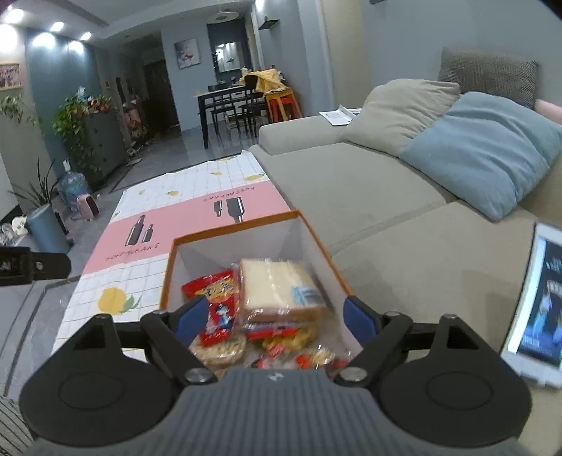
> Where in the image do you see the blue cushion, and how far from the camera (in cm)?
<492, 151>, 47.3 centimetres
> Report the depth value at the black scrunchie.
No black scrunchie visible
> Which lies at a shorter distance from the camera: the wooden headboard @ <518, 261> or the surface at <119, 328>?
Wooden headboard not visible
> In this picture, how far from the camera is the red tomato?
No red tomato in view
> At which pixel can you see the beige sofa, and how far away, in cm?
<369, 189>, 67.5 centimetres
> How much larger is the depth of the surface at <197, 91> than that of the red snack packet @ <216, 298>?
~402.8 centimetres
